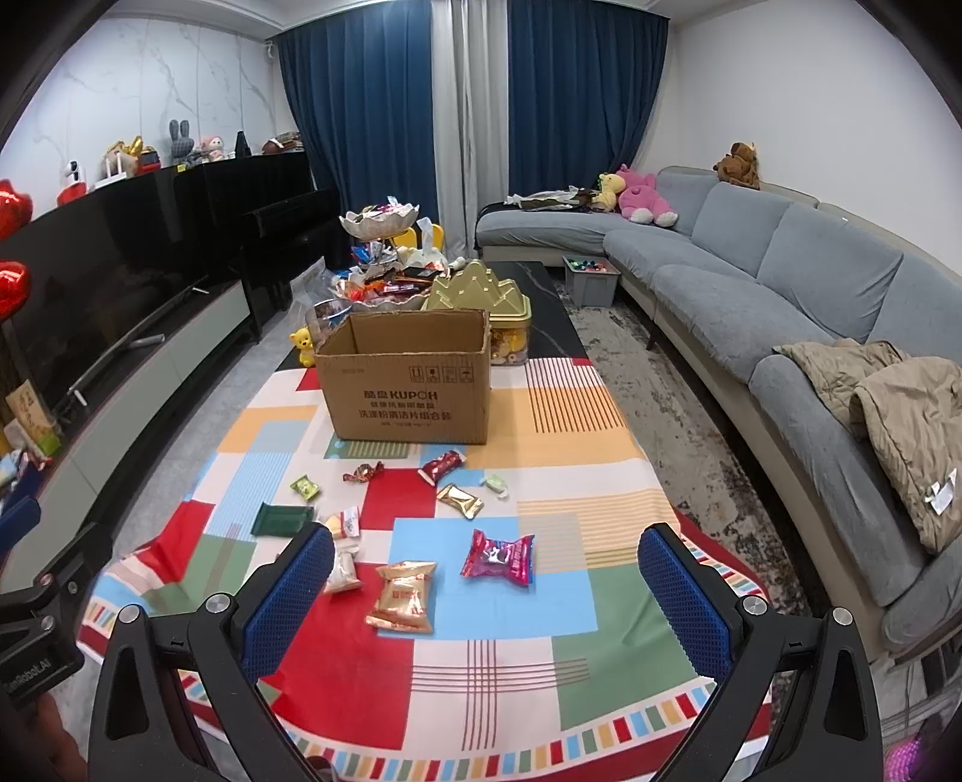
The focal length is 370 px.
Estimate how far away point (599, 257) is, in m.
1.992
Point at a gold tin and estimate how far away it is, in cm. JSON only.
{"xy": [488, 300], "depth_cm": 64.3}
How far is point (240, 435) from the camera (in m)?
0.571
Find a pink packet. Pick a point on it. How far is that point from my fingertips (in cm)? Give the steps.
Where the fingertips would meet: at (489, 516), depth ~ 12.9 cm
Pink packet: at (498, 556), depth ~ 36.8 cm
Ahead = object depth - fingertip depth = 36.8 - 12.9 = 23.9 cm
Right of the fingertips ~ 1.2 cm
Down from the fingertips ~ 11.2 cm
Total distance = sqrt(ahead**2 + right**2 + down**2) = sqrt(23.9**2 + 1.2**2 + 11.2**2) = 26.4 cm
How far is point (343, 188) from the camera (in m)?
2.340
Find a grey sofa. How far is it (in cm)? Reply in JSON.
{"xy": [782, 290], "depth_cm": 113.6}
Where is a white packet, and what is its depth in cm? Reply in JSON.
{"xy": [345, 571], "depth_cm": 35.1}
